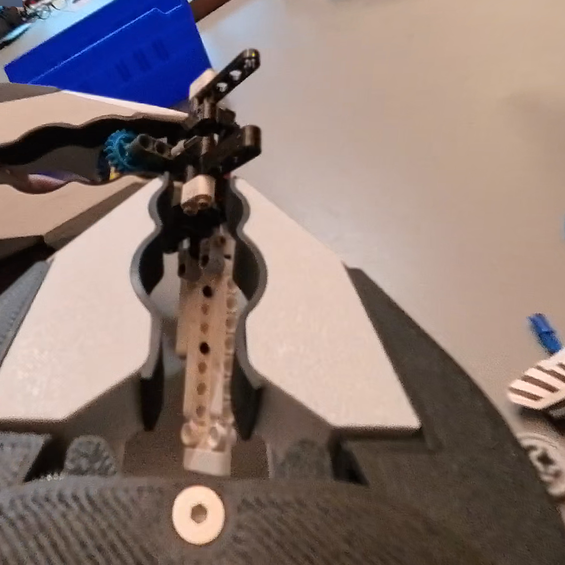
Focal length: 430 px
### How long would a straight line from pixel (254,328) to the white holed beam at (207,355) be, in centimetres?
~9.0 cm

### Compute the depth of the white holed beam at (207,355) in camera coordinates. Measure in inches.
~6.6 in

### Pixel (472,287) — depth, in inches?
~8.6 in

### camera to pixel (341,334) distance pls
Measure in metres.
~0.083 m

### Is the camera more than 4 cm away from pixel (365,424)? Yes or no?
yes

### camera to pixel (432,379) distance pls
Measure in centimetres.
~7.9 cm

